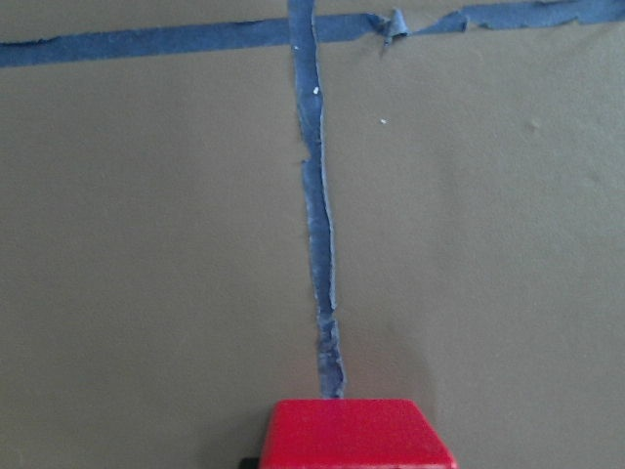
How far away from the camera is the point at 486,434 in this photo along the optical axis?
16.1 cm

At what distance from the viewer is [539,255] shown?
0.165 metres

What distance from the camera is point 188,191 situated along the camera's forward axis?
0.535 ft

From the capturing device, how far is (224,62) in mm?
165

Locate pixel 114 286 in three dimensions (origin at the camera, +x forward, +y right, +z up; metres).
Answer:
(0.161, -0.070, -0.018)

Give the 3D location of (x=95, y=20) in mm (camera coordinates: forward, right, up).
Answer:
(165, -79, 79)

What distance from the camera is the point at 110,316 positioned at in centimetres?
16.0

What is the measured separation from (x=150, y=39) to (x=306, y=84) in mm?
59

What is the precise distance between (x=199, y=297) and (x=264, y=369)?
0.112 ft

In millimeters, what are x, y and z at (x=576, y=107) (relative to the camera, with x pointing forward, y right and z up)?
(167, 97, 48)

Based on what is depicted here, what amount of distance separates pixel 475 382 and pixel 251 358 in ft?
0.263

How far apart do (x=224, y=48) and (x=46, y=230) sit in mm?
91

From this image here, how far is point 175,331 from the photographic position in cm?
16.1

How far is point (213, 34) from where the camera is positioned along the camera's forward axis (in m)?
0.165

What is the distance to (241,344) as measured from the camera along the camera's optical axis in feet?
0.528

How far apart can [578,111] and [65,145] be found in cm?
18.7

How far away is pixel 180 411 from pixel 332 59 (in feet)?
0.451

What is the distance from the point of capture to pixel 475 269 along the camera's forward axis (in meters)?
0.164
